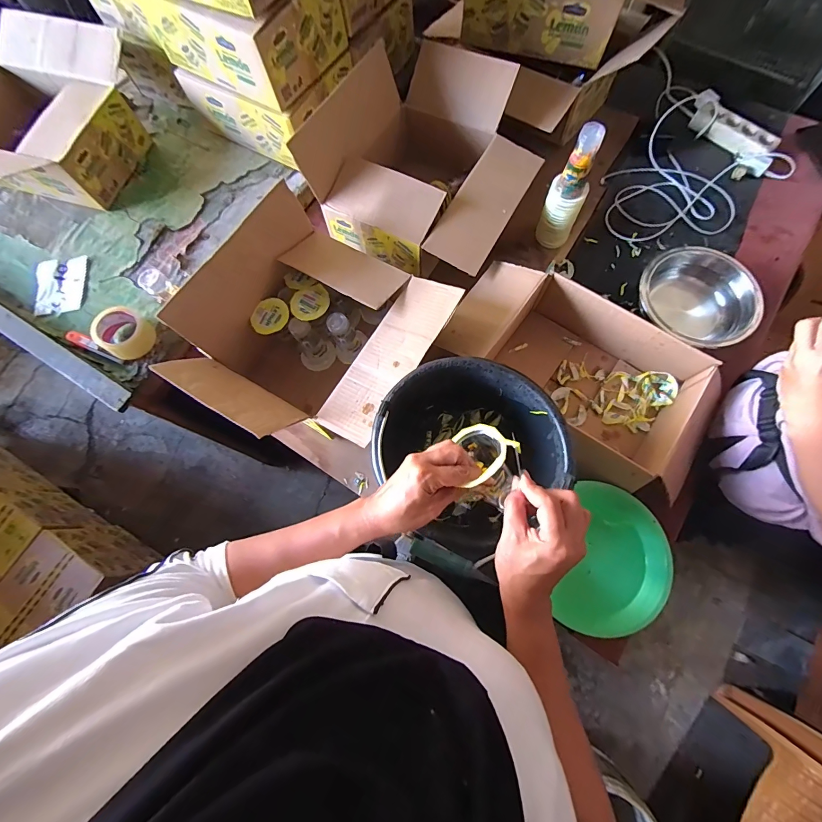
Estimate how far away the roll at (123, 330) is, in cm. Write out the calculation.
Opposite edges: (94, 317), (150, 351)
True size ≈ 13.8 cm
Size in pixels = sqrt((150 - 94)^2 + (351 - 317)^2) = 66 px
Focal length ≈ 380 px
Depth = focal length * true size / size in pixels = 380 * 13.8 / 66 = 79.5 cm
